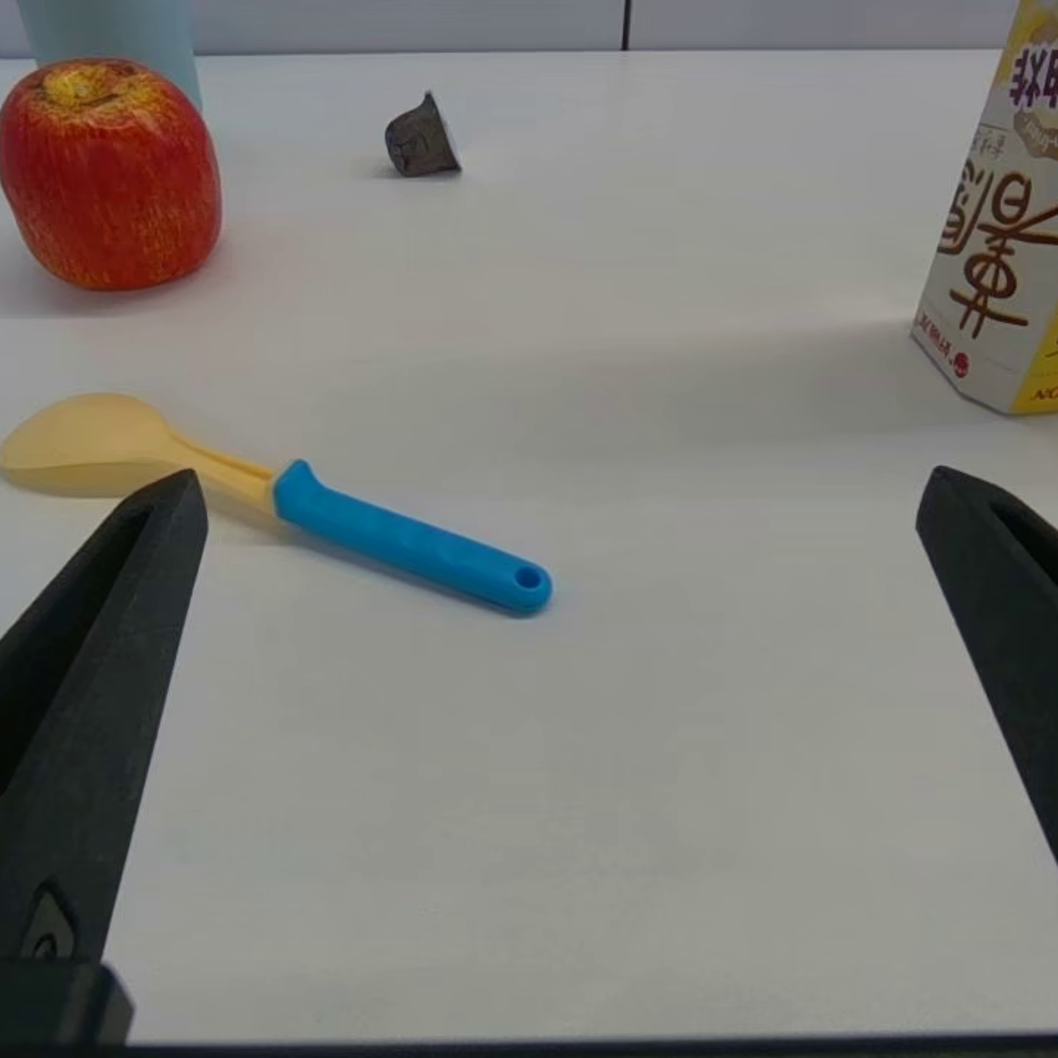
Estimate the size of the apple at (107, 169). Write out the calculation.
Physical span ≈ 8.0 cm
Opposite edges: (80, 59), (137, 288)
Span in the image = sqrt((137 - 80)^2 + (288 - 59)^2) = 236 px
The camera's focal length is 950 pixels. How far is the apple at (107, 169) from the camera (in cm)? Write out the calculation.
Distance = focal length * physical span / span in the image = 950 * 8.0 / 236 = 32.2 cm
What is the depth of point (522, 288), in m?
0.363
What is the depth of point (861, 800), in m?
0.199
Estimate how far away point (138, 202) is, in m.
0.332
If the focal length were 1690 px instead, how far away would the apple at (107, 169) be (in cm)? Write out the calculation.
Distance = focal length * physical span / span in the image = 1690 * 8.0 / 236 = 57.3 cm
